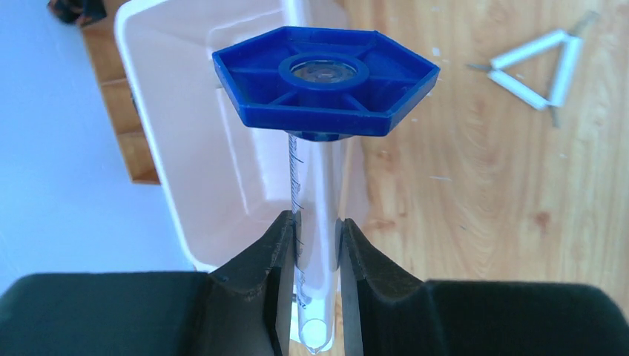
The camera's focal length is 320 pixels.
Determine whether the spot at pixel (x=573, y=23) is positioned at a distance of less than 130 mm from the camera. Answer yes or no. no
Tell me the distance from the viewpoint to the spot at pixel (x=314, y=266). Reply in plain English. I'd say 124 mm.
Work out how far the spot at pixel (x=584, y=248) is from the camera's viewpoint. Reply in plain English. Depth: 309 mm.
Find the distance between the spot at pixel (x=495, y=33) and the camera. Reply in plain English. 285 mm from the camera.
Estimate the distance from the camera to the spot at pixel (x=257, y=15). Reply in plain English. About 340 mm from the camera.
